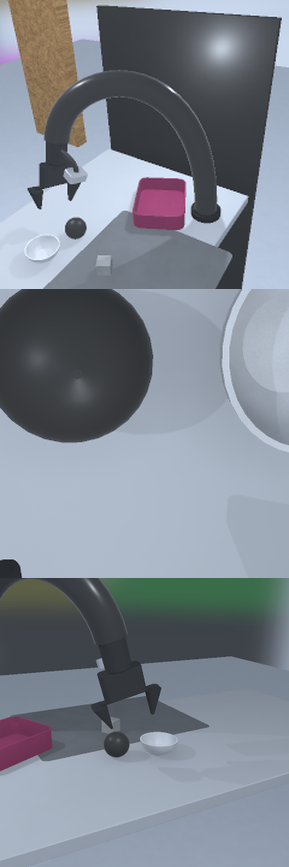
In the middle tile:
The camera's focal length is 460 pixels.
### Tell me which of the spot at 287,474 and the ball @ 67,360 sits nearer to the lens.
ball @ 67,360

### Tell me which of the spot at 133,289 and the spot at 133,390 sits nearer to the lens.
spot at 133,390

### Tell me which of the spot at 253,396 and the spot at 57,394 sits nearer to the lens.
spot at 57,394

